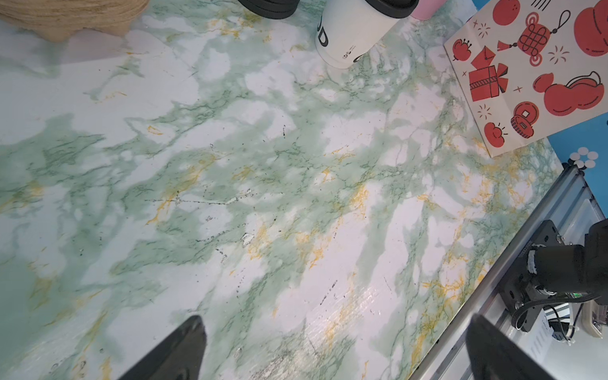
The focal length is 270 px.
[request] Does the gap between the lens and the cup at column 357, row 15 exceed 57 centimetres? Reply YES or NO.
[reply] NO
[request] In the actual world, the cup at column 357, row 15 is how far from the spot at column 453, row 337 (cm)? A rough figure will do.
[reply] 36 centimetres
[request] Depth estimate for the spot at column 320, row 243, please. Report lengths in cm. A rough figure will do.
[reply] 28 centimetres
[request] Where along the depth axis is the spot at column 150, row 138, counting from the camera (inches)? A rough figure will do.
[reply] 10 inches
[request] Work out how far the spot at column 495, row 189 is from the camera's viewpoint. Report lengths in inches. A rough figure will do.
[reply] 16 inches
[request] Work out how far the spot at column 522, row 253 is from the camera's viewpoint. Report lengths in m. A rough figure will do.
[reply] 0.38 metres
